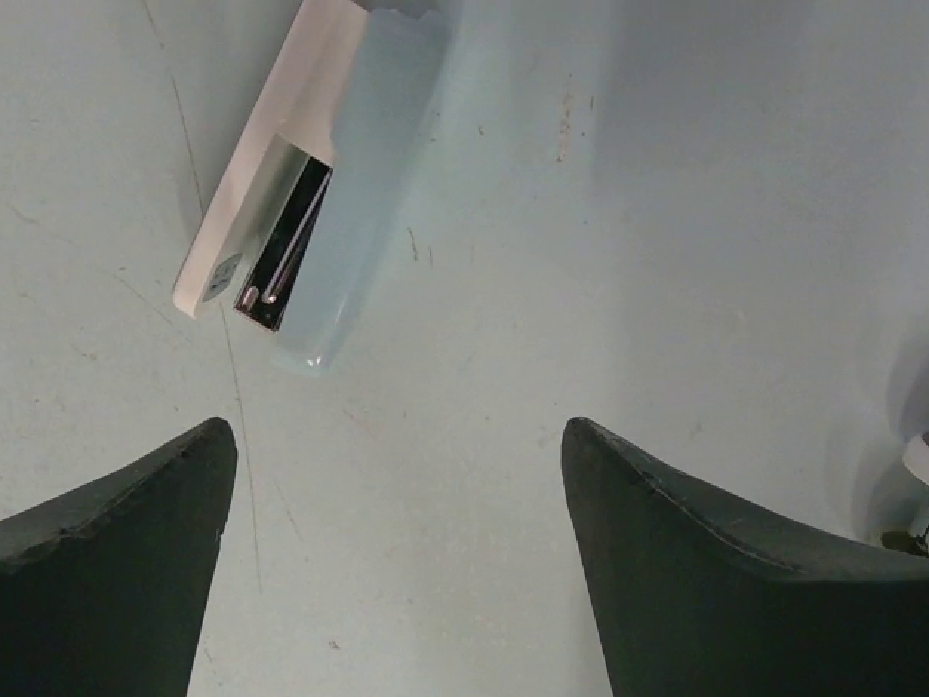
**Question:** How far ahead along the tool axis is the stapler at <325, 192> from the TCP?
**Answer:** 2.4 in

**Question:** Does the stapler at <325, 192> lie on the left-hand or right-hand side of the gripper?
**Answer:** left

